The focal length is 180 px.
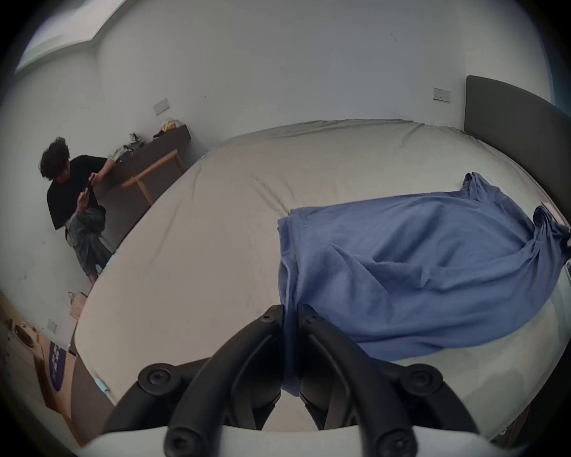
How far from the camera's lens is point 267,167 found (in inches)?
23.41

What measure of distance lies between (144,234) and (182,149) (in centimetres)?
104.4

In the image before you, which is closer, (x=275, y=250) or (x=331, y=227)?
(x=331, y=227)

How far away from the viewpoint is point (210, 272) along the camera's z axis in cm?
30.9

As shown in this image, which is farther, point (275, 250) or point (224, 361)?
point (275, 250)

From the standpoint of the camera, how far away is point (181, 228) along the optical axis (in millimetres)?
441

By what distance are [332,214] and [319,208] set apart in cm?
3.3

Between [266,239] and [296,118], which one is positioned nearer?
[266,239]

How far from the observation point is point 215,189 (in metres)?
0.56

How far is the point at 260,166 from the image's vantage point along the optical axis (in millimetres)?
621

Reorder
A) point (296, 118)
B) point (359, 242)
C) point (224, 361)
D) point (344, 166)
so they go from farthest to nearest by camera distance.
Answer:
point (296, 118) → point (344, 166) → point (359, 242) → point (224, 361)

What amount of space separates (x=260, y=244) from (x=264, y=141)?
0.76m

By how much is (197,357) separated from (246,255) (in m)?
0.20

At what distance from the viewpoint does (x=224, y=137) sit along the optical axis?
121.9 cm

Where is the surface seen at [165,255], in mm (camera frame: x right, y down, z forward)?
(-297, 66, 373)

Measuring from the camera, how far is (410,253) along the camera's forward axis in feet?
0.60

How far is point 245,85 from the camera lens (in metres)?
0.93

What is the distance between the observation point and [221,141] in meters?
1.23

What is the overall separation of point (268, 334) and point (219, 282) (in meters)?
0.24

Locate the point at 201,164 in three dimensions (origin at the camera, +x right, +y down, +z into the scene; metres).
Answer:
(-0.459, -0.352, 0.864)

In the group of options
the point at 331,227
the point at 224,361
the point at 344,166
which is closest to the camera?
the point at 224,361

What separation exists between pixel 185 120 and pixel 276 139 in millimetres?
887

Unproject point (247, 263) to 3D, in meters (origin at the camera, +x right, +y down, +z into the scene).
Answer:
(-0.068, 0.063, 0.308)
